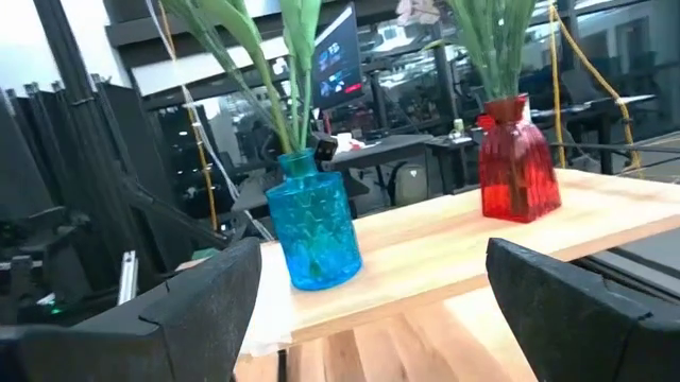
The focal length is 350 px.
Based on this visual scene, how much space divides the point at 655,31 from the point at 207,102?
4.966 meters

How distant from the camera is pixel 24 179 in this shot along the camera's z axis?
2062 millimetres

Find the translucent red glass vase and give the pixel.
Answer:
[519, 159]

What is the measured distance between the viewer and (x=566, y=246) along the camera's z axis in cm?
24.9

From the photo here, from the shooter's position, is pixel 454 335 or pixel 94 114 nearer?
pixel 454 335

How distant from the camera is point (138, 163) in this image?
257.1 cm

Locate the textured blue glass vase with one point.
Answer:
(313,236)

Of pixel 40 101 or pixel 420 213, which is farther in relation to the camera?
pixel 40 101

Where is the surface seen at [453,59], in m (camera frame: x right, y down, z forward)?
(1.144, -1.413, 3.686)

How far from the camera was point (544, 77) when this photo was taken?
3432 mm

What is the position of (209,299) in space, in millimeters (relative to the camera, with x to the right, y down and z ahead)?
(-29, 23, 73)

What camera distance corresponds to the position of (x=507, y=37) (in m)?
0.297

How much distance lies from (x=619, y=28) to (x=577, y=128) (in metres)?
2.012

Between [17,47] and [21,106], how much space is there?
1.701 ft

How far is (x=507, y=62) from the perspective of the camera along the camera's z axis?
301 mm

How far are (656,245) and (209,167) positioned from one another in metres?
3.625

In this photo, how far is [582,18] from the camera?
3774 mm

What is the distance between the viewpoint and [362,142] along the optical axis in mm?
1532

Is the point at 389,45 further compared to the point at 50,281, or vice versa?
the point at 389,45
